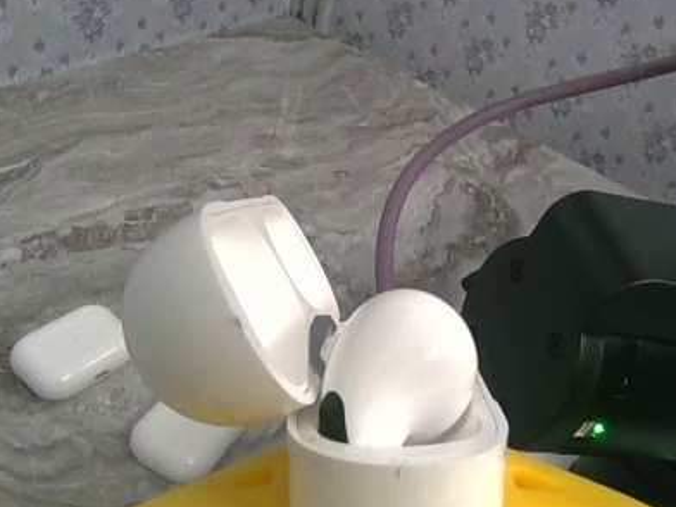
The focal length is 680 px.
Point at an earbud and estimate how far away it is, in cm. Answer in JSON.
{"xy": [400, 357], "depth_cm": 6.5}
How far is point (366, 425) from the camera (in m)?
0.062
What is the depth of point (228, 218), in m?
0.074
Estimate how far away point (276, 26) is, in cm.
81.6
